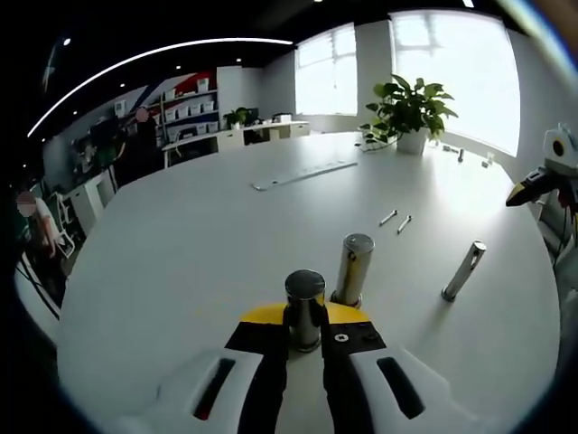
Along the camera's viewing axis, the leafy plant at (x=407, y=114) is 592 millimetres out.
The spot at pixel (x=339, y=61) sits 2476 millimetres from the camera.
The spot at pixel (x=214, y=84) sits 3769 millimetres from the camera.
